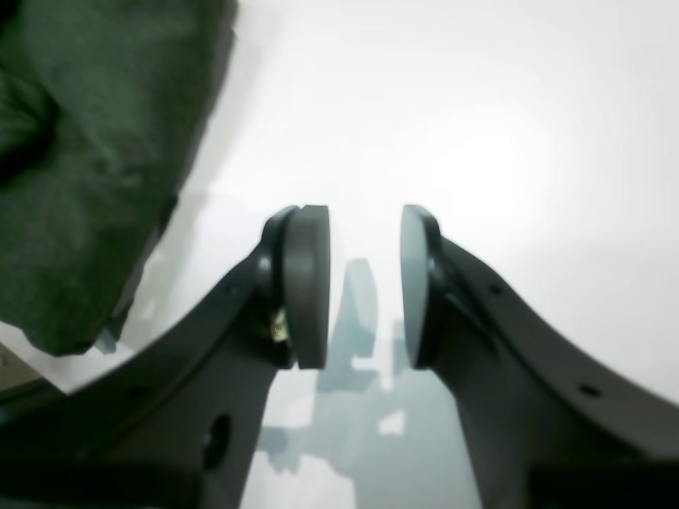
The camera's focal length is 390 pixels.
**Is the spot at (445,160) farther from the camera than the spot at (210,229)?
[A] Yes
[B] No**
[B]

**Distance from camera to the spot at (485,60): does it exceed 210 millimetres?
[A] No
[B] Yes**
[A]

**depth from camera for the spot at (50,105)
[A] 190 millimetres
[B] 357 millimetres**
[A]

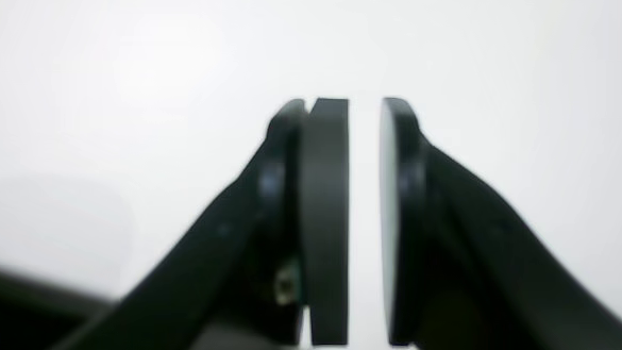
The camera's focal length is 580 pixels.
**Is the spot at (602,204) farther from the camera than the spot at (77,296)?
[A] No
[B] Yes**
[B]

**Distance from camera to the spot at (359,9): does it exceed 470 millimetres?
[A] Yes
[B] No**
[B]

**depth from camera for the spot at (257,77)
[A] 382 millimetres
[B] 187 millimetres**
[B]

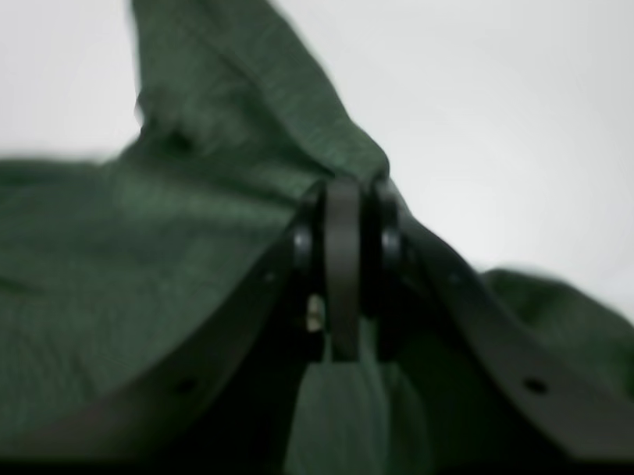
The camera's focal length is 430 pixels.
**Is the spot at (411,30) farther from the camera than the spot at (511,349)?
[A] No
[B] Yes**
[B]

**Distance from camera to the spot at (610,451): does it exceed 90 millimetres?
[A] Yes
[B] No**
[B]

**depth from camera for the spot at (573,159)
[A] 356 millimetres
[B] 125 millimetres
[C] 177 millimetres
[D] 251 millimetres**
[C]

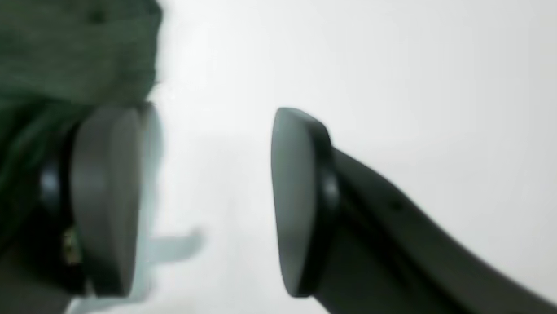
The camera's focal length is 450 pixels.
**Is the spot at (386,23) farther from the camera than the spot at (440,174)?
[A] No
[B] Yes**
[A]

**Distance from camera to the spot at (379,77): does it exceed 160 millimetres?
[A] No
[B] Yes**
[B]

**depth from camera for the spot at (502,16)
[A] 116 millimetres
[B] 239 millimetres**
[B]

